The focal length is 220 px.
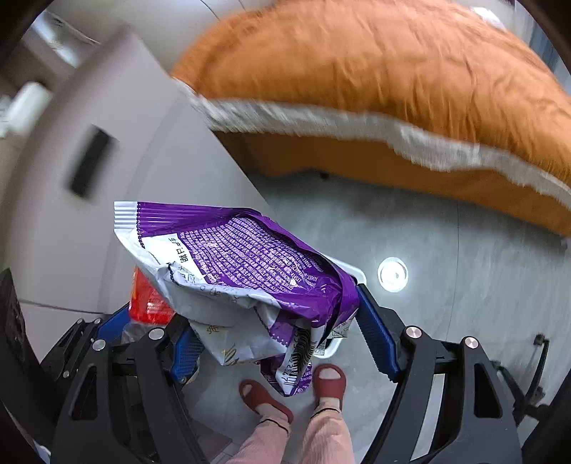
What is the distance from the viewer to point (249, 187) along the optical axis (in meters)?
0.53

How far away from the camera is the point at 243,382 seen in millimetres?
687

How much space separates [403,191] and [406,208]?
0.07m

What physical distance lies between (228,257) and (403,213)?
2.617 ft

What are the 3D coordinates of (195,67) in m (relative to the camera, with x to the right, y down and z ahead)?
(-0.231, -0.432, 0.409)

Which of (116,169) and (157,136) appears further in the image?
(157,136)

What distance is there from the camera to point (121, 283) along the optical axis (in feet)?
0.72

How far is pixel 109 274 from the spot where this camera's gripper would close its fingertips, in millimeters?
225

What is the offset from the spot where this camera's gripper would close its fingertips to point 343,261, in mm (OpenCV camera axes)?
(208, 59, 621)

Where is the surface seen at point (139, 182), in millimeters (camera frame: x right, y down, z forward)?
(-186, -66, 231)

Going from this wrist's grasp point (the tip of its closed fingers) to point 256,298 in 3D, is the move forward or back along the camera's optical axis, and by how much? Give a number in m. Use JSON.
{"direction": "back", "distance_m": 0.047}

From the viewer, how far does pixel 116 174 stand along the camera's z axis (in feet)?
0.64

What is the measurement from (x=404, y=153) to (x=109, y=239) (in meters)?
0.56

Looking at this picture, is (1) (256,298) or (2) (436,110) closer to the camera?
(1) (256,298)

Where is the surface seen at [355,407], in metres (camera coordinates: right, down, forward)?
(0.255, 0.620, 0.573)

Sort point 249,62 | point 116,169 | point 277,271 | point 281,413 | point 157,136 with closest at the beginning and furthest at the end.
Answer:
point 277,271
point 116,169
point 157,136
point 249,62
point 281,413

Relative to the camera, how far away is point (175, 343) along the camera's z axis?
7.2cm

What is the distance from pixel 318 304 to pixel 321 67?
46.9 cm

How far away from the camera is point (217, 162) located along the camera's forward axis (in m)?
0.39

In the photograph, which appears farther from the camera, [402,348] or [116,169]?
[116,169]

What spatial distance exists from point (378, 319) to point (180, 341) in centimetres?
8.2

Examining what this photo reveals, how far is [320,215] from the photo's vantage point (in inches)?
32.39

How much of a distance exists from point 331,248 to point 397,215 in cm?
28.5

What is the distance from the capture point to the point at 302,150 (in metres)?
0.59

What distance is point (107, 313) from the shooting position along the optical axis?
0.19 m

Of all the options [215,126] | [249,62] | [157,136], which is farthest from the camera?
[215,126]

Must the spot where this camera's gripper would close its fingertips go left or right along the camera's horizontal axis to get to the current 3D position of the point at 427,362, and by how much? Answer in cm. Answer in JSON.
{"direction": "right", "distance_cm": 4.7}
